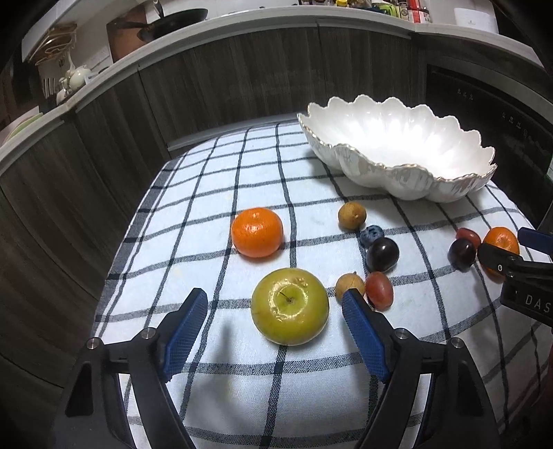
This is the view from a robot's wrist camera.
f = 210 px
Report the point-to-point distance between point (293,394) and point (450,166). (Unit: cm) Roughly is fine.
roughly 34 cm
Which of point (138,389) or point (133,116) is the shorter distance from the camera?
point (138,389)
Please tell me the depth of point (450,166) as seen from the camera. (Unit: cm) Roughly is fine.
roughly 22 cm
In this image, is point (293,394) over 4.2 cm away from the camera?
yep
Point (153,250) is how far from the camera in cm? Roughly is fine.
roughly 21 cm
